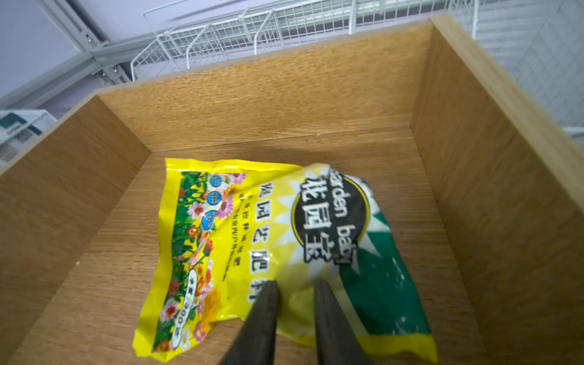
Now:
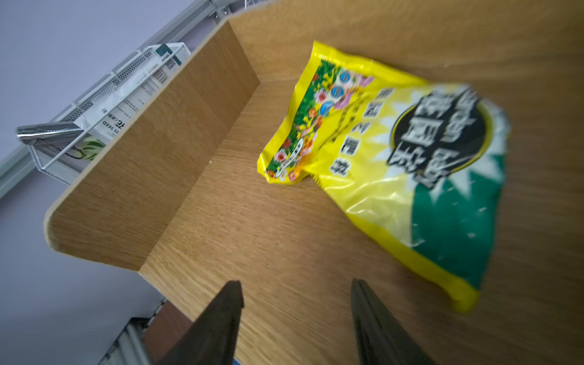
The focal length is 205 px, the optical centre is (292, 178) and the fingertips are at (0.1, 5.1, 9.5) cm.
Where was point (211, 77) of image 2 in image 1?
[73, 160]
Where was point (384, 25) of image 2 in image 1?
[261, 105]
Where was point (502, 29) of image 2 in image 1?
[347, 110]
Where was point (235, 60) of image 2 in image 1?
[112, 134]
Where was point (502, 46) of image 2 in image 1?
[351, 121]
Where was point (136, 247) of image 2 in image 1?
out of view
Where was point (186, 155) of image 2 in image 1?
[32, 268]
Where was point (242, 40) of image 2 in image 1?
[119, 114]
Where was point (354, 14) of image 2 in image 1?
[232, 96]
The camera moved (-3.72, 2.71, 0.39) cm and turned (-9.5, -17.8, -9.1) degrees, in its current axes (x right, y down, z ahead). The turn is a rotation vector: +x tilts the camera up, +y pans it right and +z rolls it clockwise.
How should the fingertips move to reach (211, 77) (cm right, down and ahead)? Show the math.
Match in image 1: (73, 160)
Lens distortion: small
With the camera's turn undone = (73, 160) rotated by (9.5, 17.8, 9.1) degrees = (179, 109)
Parallax in x = 179 - 211 = -32 px
Pixels from centre = 179 - 292 = -113 px
Depth = (focal length × move right - pixels from centre × move ahead) / parallax = (205 × (-3.72) - (-113) × 0.39) / (-32) = (-762.6 - (-44.07)) / (-32) = -718.53 / (-32) = 22.5 cm
Right of the camera ≈ -8.9 cm
Down from the camera ≈ -10.3 cm
From the fingertips = (right, down, depth) - fingertips = (-8.9, -10.3, 22.5) - (0.1, 5.1, 9.5) = (-9.0, -15.4, 13.0) cm
If I closed now, would that point be between the fingertips? no
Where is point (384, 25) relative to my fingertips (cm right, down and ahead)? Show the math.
Match in image 1: (261, 105)
Lens distortion: small
With the camera's turn undone = (261, 105) rotated by (9.5, 17.8, 9.1) degrees = (341, 64)
Parallax in x = 341 - 384 = -43 px
Pixels from centre = 341 - 292 = 49 px
Depth = (focal length × move right - pixels from centre × move ahead) / parallax = (205 × (-3.72) - 49 × 0.39) / (-43) = (-762.6 - 19.11) / (-43) = -781.71 / (-43) = 18.2 cm
Right of the camera ≈ 8.2 cm
Down from the camera ≈ -12.7 cm
From the fingertips = (right, down, depth) - fingertips = (8.2, -12.7, 18.2) - (0.1, 5.1, 9.5) = (8.1, -17.8, 8.7) cm
If I closed now, would that point be between the fingertips? no
